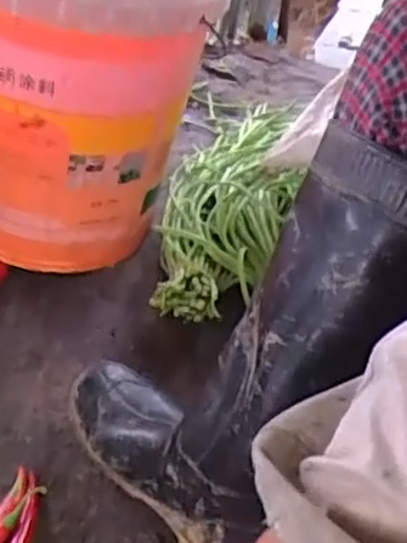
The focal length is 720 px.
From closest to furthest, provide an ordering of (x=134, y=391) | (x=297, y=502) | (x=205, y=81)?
(x=297, y=502), (x=134, y=391), (x=205, y=81)

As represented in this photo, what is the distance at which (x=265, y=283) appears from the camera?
0.530 meters

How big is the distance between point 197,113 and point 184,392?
2.178 feet

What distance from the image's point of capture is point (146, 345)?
2.595 ft

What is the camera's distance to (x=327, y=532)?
13.10 inches

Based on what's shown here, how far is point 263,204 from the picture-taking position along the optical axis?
2.886ft

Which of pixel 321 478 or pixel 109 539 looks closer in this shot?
pixel 321 478

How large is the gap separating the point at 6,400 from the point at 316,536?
449 millimetres

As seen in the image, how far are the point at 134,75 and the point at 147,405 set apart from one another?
0.315 metres

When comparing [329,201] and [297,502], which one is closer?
[297,502]

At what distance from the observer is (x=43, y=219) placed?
0.784 meters

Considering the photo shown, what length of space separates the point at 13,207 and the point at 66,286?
12.0cm

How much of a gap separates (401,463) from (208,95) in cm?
108.5

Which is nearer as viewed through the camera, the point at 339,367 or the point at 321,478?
the point at 321,478

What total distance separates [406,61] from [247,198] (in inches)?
16.82

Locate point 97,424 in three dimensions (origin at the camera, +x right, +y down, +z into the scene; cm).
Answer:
(-9.7, 14.0, 65.1)

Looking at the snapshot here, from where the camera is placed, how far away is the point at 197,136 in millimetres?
1157

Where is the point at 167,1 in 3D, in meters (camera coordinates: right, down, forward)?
(-0.033, -0.242, 0.641)

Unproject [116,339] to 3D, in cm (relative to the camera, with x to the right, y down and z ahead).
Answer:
(-9.7, 7.6, 79.2)

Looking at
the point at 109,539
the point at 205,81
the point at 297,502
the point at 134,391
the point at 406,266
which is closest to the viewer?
the point at 297,502

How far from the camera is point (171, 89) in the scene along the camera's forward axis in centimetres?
72.4

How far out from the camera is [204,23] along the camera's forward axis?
66.8 cm

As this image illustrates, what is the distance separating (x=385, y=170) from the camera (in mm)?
451
